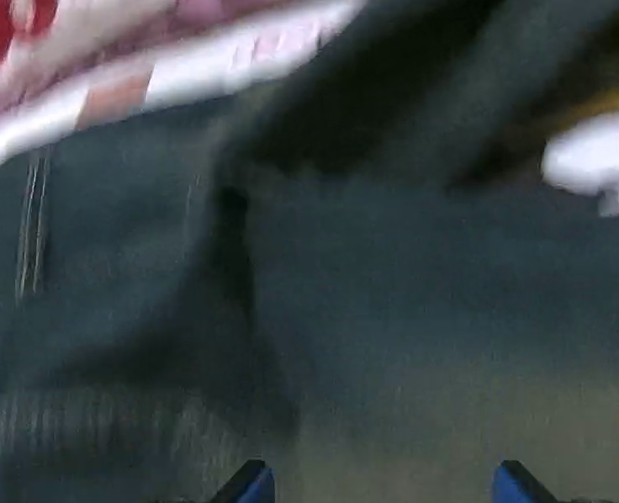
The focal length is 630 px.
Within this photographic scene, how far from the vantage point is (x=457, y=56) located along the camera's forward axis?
0.29m

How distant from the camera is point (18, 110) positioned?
61.6 centimetres

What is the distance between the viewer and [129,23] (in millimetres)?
587

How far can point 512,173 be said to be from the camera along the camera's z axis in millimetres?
305

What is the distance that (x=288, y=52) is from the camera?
504mm

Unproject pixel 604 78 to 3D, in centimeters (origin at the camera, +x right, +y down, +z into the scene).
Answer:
(16.6, -10.5, 32.6)

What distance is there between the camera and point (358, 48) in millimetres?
271

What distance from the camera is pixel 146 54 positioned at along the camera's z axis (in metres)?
0.60

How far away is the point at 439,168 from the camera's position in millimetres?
280

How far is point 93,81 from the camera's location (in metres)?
0.60
